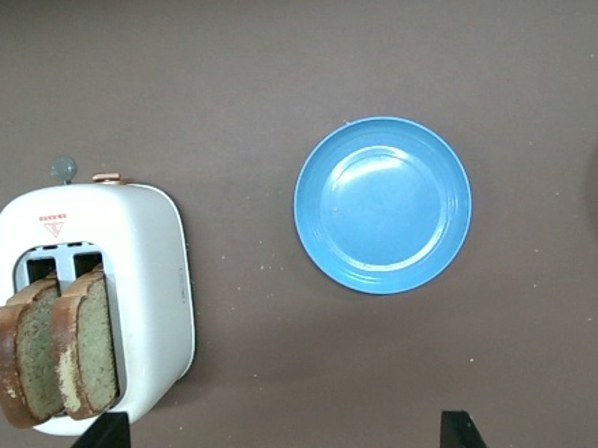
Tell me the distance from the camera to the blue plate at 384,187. 23.9 inches.
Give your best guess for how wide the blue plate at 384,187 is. 7.8 inches.
